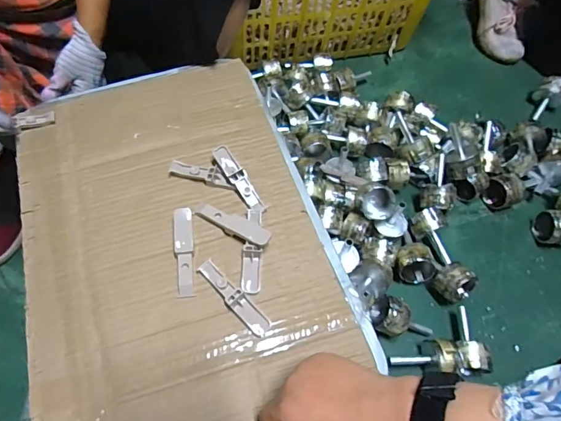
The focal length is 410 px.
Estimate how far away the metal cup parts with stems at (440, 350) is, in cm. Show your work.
Endpoints: (387, 358), (491, 358)
True size ≈ 16.9 cm
Size in pixels = 491 − 387 = 104 px
Distance from the camera = focal length × true size ÷ size in pixels = 410 × 16.9 ÷ 104 = 66.6 cm
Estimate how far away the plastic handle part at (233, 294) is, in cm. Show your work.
Endpoints: (202, 264), (266, 333)
True size ≈ 10.1 cm
Size in pixels = √((266 − 202)² + (333 − 264)²) = 94 px
Distance from the camera = focal length × true size ÷ size in pixels = 410 × 10.1 ÷ 94 = 44.1 cm
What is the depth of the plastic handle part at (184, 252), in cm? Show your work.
Endpoints: (182, 208), (185, 297)
True size ≈ 10.0 cm
Size in pixels = √((185 − 182)² + (297 − 208)²) = 89 px
Distance from the camera = focal length × true size ÷ size in pixels = 410 × 10.0 ÷ 89 = 46.1 cm
